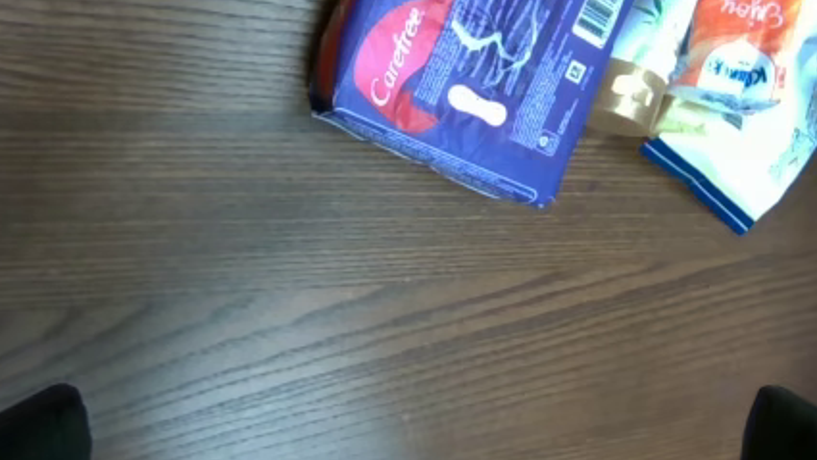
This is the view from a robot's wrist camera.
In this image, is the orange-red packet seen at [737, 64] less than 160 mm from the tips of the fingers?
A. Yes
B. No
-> B
